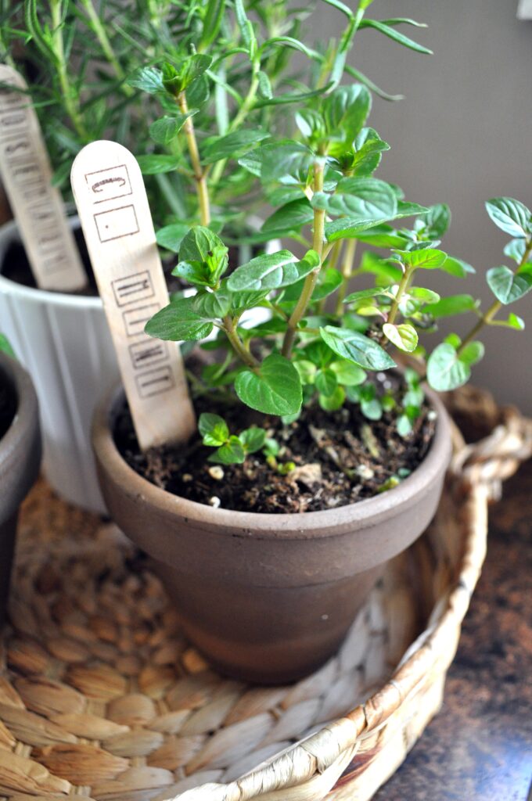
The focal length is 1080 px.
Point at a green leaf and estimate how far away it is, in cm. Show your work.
Pixel: (272, 271)
Opposite edges: (228, 281), (319, 260)
Span in the image = √((319 − 228)² + (281 − 260)²) = 93 px
True span ≈ 3.0 cm
Depth = focal length × true span / span in the image = 1080 × 3.0 / 93 = 34.8 cm
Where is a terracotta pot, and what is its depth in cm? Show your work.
Pixel: (266, 559)
Opposite edges: (117, 523), (403, 549)
Span in the image = √((403 − 117)² + (549 − 523)²) = 287 px
True span ≈ 10.5 cm
Depth = focal length × true span / span in the image = 1080 × 10.5 / 287 = 39.5 cm
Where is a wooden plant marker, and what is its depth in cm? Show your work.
Pixel: (131, 290)
Opposite edges: (97, 143), (167, 441)
Span in the image = √((167 − 97)² + (441 − 143)²) = 306 px
True span ≈ 11.0 cm
Depth = focal length × true span / span in the image = 1080 × 11.0 / 306 = 38.8 cm
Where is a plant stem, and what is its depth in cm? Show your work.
Pixel: (316, 271)
Opposite edges: (287, 357), (324, 163)
Span in the image = √((324 − 287)² + (357 − 163)²) = 197 px
True span ≈ 6.7 cm
Depth = focal length × true span / span in the image = 1080 × 6.7 / 197 = 36.7 cm
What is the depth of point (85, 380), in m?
0.50
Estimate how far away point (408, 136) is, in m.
0.52
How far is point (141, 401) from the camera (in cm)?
41.0
